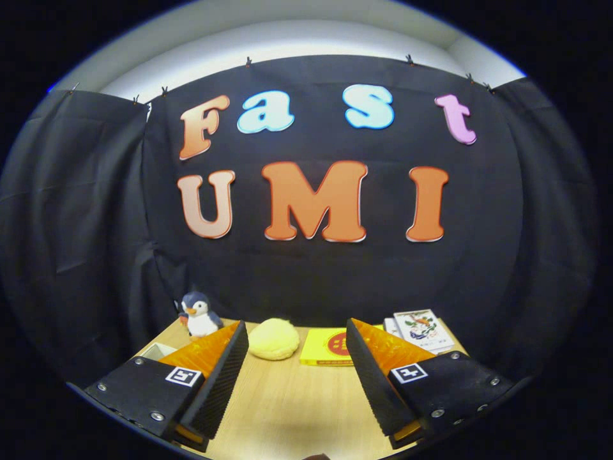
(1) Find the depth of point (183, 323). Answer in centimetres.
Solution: Around 60.1 cm.
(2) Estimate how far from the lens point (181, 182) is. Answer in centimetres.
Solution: Around 83.0 cm.
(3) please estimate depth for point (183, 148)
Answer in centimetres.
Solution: Around 79.8 cm.
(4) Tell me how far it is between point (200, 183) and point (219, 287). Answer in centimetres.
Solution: Around 54.8 cm.
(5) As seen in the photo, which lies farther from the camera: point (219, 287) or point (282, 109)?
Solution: Point (219, 287).
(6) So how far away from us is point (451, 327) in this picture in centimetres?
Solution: Around 69.0 cm.
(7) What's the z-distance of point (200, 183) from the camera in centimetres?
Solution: Around 80.5 cm.
